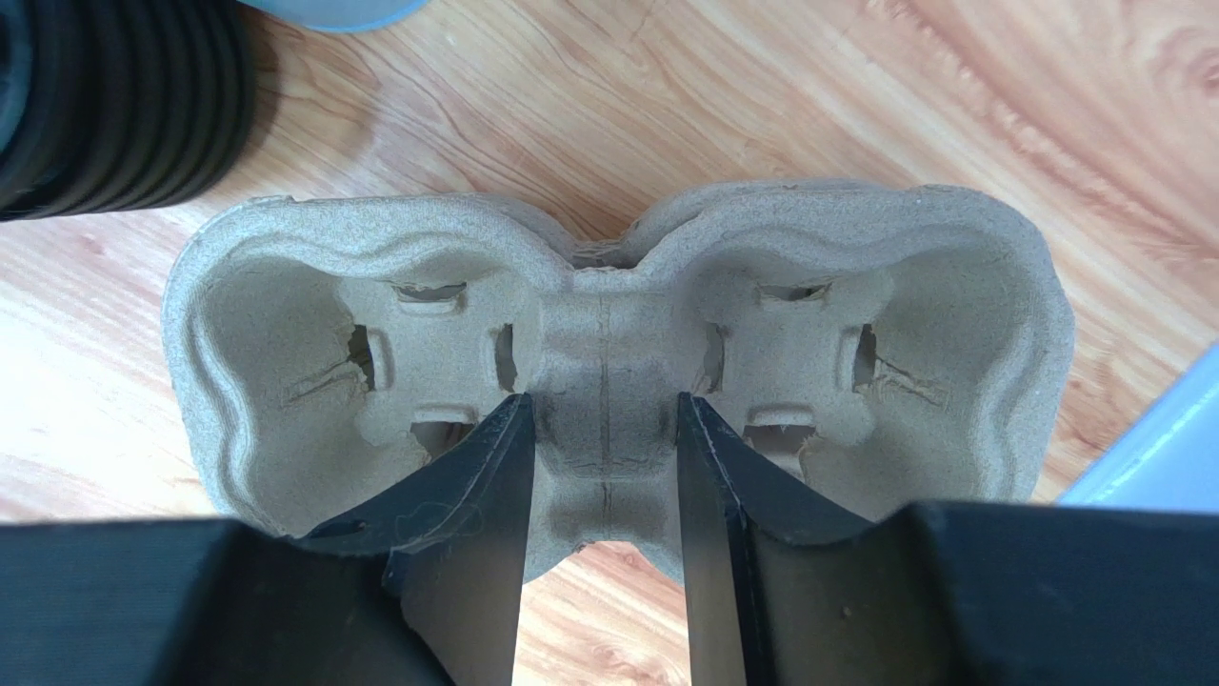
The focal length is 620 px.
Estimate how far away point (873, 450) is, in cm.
18.3
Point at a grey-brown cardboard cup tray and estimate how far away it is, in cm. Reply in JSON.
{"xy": [287, 328], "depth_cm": 16.6}
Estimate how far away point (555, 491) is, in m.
0.154
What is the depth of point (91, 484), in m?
0.275
